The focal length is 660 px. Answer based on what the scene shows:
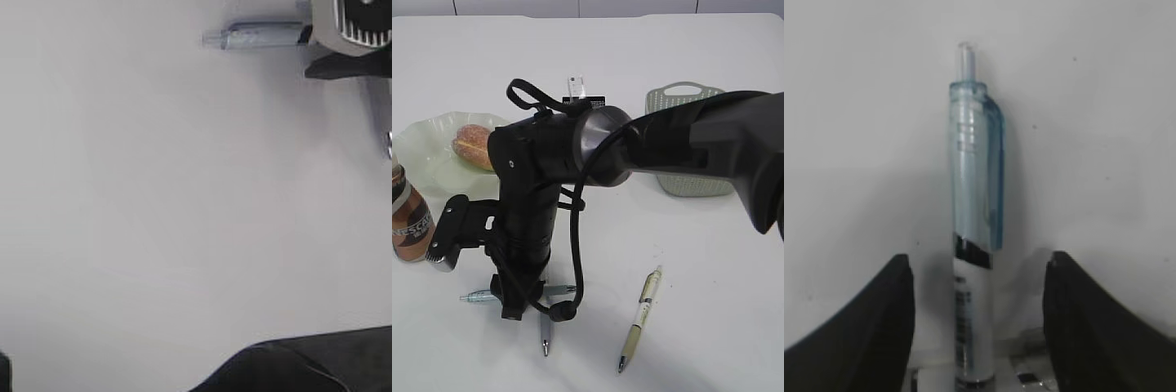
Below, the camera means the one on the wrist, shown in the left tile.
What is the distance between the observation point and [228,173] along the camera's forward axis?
0.382m

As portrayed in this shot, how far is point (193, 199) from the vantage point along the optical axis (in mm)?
373

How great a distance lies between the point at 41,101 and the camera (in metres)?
0.350

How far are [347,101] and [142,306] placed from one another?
17.4cm

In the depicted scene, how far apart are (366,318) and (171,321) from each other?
0.394 feet

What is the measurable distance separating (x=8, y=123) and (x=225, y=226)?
0.436ft

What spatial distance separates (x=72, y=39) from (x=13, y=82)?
4.1 cm

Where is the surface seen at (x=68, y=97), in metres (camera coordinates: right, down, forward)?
(-0.069, -0.053, 0.355)

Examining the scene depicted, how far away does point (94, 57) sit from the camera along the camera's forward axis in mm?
363

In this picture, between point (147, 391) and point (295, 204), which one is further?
point (295, 204)

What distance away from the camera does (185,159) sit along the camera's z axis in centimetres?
37.4

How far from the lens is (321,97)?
406mm

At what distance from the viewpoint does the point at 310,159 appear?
400 millimetres

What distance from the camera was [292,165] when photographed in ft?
1.298

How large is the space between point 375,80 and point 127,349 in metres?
0.213

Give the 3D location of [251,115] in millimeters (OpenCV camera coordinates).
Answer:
(31, -46, 390)

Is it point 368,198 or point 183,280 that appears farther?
point 368,198

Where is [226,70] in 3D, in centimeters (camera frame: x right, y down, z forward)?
(1.7, -7.2, 38.8)

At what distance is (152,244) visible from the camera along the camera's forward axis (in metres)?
0.363

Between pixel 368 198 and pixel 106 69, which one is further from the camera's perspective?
pixel 368 198

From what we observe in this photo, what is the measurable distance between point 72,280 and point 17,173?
2.51 inches
